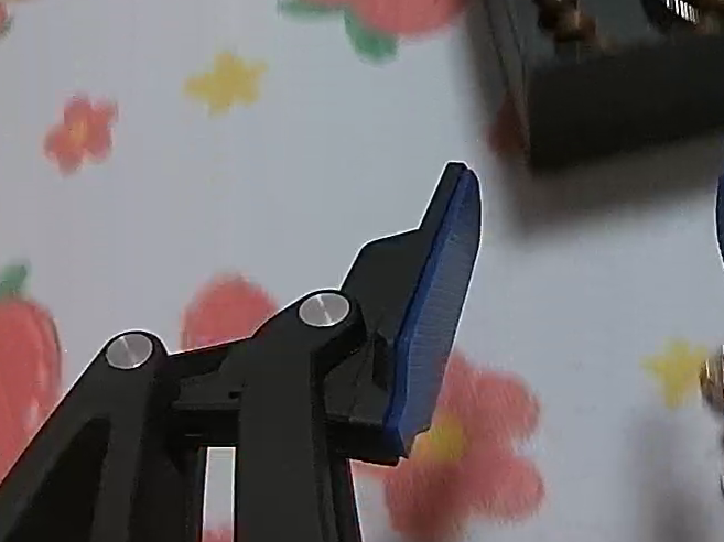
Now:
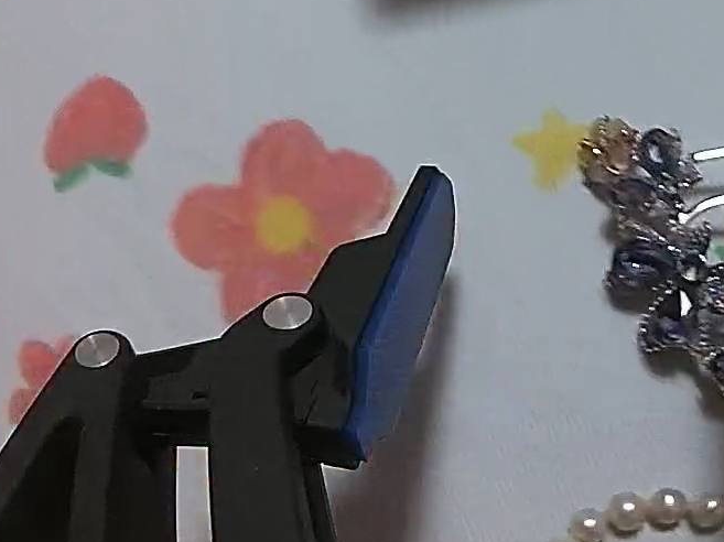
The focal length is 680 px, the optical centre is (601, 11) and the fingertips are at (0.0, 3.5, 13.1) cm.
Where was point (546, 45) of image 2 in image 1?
[667, 271]
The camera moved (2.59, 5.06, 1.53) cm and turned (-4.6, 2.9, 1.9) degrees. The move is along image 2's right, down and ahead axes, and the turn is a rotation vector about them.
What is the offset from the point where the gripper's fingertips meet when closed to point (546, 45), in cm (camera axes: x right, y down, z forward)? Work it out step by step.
Match in image 1: (667, 271)
Lens distortion: too large to triangulate
Depth ≈ 17.6 cm
Right of the camera = (x − centre x) × depth / focal length = (546 − 601) × 17.6 / 680 = -1.4 cm
Down from the camera = (y − centre y) × depth / focal length = (45 − 11) × 17.6 / 680 = 0.9 cm
Offset = (right, down, depth) − fingertips = (-1.4, 0.9, 17.6) − (0.0, 3.5, 13.1) = (-1.4, -2.6, 4.5) cm
If I closed now, would that point be between the fingertips? no
